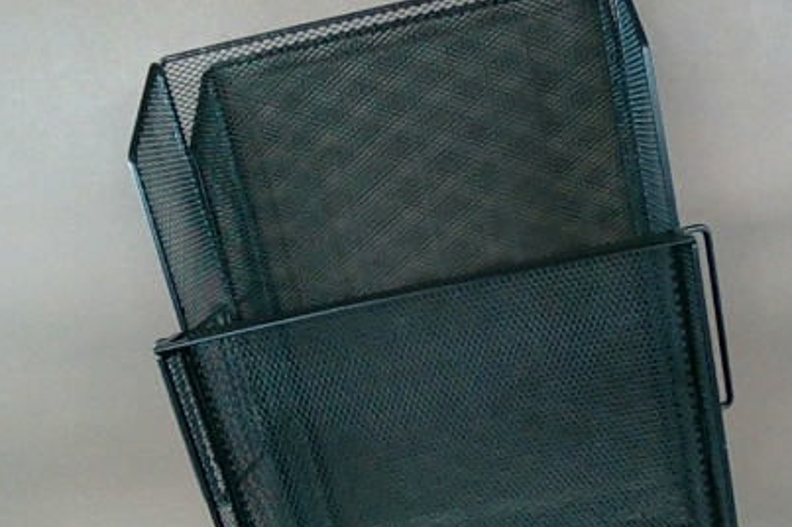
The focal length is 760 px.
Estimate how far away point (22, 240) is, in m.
0.492
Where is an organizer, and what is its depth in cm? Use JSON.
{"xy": [439, 366], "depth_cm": 49.7}
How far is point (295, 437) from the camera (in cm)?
49.1
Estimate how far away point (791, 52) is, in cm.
45.3
